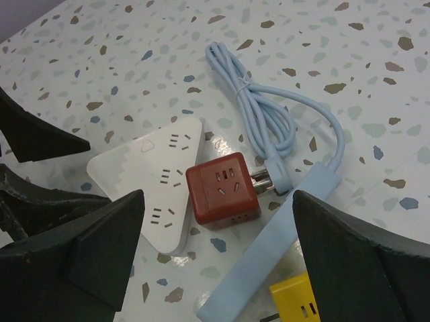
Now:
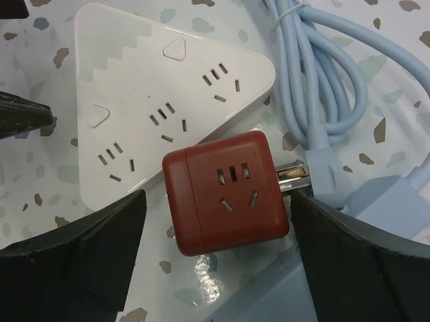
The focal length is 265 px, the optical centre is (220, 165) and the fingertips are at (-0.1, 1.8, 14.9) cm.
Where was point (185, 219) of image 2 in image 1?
[199, 202]
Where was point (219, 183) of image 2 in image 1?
[217, 180]
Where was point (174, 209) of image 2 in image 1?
[192, 198]
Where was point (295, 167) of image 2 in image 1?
[262, 172]
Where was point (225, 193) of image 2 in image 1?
[220, 185]
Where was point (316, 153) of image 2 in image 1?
[270, 160]
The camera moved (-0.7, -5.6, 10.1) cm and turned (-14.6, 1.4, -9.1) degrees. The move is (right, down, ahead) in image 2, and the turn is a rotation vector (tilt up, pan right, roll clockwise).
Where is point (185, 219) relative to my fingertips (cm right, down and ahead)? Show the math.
In image 1: (199, 202)
Lens distortion: small
Without the rotation = (199, 202) rotated by (14.6, -1.4, 9.1) degrees = (192, 130)
Shift in y = 130 - 219 = -89 px
Pixels from centre = 130 - 165 = -35 px
Depth = (focal length * move down - pixels from centre * move ahead) / shift = (265 * (-5.6) - (-35) * 10.1) / (-89) = (-1484 - (-353.5)) / (-89) = -1130.5 / (-89) = 12.7 cm
Right of the camera = (x - centre x) * depth / focal length = (185 - 220) * 12.7 / 265 = -1.7 cm
Down from the camera = (y - centre y) * depth / focal length = (219 - 165) * 12.7 / 265 = 2.6 cm
From the fingertips = (right, down, depth) - fingertips = (-1.7, 2.6, 12.7) - (-0.1, 1.8, 14.9) = (-1.6, 0.8, -2.2) cm
Between the fingers? maybe
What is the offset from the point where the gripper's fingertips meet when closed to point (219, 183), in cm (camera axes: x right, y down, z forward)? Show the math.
In image 1: (217, 180)
Lens distortion: small
Without the rotation = (217, 180) rotated by (14.6, -1.4, 9.1) degrees = (213, 111)
Shift in y = 111 - 183 = -72 px
Pixels from centre = 111 - 165 = -54 px
Depth = (focal length * move down - pixels from centre * move ahead) / shift = (265 * (-5.6) - (-54) * 10.1) / (-72) = (-1484 - (-545.4)) / (-72) = -938.6 / (-72) = 13.0 cm
Right of the camera = (x - centre x) * depth / focal length = (219 - 220) * 13.0 / 265 = 0.0 cm
Down from the camera = (y - centre y) * depth / focal length = (183 - 165) * 13.0 / 265 = 0.9 cm
From the fingertips = (right, down, depth) - fingertips = (0.0, 0.9, 13.0) - (-0.1, 1.8, 14.9) = (0.1, -0.9, -1.9) cm
Between the fingers? no
